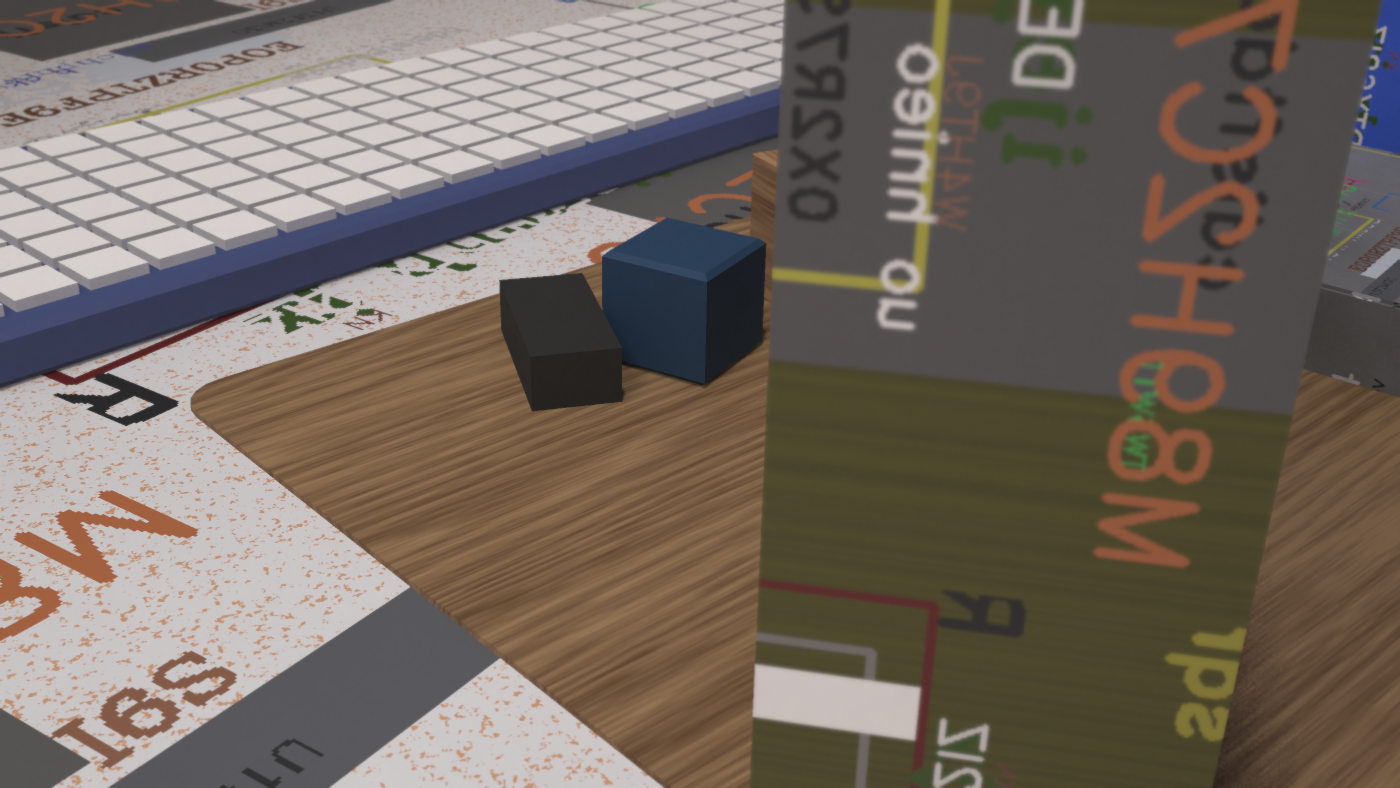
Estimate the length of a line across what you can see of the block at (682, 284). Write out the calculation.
Actual size ≈ 4.0 cm
Edge pixels: (679, 378), (685, 222)
Size in pixels = √((685 - 679)² + (378 - 222)²) = 156 px
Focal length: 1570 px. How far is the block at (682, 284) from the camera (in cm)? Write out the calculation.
Depth = focal length × actual size / size in pixels = 1570 × 4.0 / 156 = 40.3 cm
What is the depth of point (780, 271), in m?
0.171
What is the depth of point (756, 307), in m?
0.390
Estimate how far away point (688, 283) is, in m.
0.366
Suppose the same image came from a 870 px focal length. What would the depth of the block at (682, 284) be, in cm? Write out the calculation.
Depth = focal length × actual size / size in pixels = 870 × 4.0 / 156 = 22.3 cm
